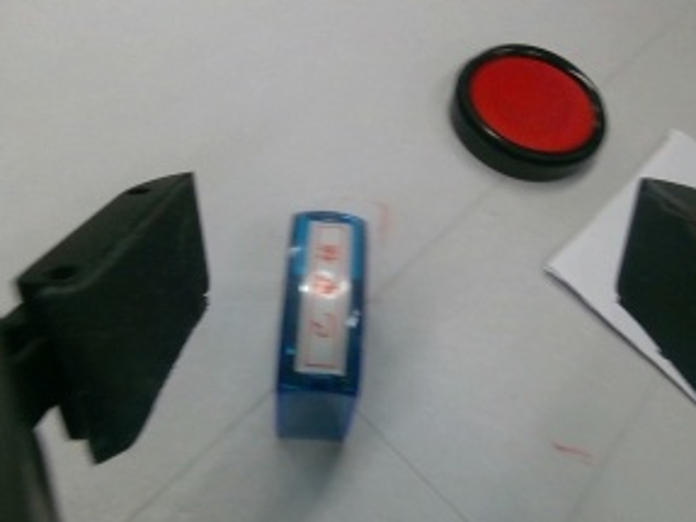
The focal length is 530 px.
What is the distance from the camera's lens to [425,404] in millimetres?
168

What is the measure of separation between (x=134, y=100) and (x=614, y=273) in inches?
7.96

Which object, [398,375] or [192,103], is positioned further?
[192,103]

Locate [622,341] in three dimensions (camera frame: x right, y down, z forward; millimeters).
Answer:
(100, 29, 185)

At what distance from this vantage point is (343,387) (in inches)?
4.88

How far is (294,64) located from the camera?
0.769 ft

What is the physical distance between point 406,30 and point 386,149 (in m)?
0.08

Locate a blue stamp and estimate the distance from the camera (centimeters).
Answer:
(321,321), 12.4 centimeters

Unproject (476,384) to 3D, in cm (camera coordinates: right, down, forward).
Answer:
(4.3, 4.1, 17.3)

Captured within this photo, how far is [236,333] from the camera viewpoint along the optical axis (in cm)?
17.4

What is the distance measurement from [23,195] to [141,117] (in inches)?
2.03

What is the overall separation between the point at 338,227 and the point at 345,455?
71 mm

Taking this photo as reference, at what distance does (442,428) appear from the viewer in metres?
0.17

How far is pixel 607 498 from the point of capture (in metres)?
0.16

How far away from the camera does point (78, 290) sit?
6.8 centimetres

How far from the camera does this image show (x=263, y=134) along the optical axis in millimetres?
214

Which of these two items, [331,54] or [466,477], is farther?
[331,54]

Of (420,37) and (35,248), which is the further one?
(420,37)
